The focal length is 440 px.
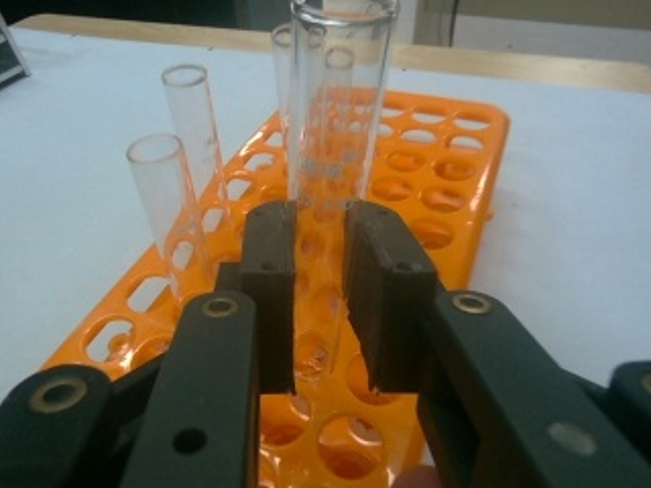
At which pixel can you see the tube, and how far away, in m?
(336, 123), 0.073 m

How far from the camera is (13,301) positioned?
0.731 ft

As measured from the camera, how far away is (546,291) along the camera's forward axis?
21.9 cm

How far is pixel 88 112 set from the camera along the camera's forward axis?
36.5 centimetres

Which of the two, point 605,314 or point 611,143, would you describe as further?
point 611,143

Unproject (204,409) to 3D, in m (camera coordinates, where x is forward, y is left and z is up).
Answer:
(0.052, 0.015, -0.020)

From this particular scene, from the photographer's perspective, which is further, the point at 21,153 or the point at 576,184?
the point at 21,153

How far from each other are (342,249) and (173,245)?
67mm

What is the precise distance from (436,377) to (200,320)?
42 mm

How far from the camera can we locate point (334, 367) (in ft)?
0.444

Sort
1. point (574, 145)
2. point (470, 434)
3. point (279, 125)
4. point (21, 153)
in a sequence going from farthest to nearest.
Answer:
point (21, 153), point (574, 145), point (279, 125), point (470, 434)

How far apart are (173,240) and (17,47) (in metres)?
0.425

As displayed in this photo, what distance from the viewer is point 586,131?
12.17 inches

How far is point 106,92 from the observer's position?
392 mm

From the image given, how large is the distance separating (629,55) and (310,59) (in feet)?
7.567

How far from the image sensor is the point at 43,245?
0.832 feet

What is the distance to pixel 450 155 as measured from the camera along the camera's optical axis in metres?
0.214

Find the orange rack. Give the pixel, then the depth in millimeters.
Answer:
[440, 161], 212 millimeters

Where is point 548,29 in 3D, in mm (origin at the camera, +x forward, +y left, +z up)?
(1923, -923, 897)
